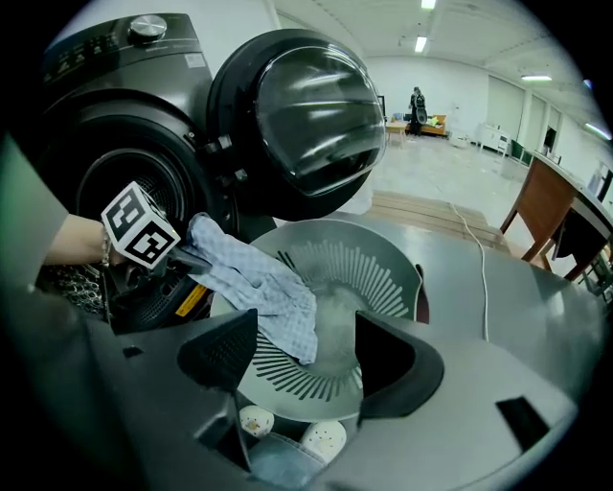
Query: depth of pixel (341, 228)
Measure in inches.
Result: Somewhere near 11.5 in.
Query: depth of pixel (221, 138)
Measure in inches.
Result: Somewhere near 7.5 in.
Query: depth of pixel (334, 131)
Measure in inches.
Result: Somewhere near 9.4 in.
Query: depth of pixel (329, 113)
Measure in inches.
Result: Somewhere near 8.7 in.
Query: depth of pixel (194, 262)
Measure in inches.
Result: Somewhere near 9.0 in.
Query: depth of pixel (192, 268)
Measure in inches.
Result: Somewhere near 9.1 in.
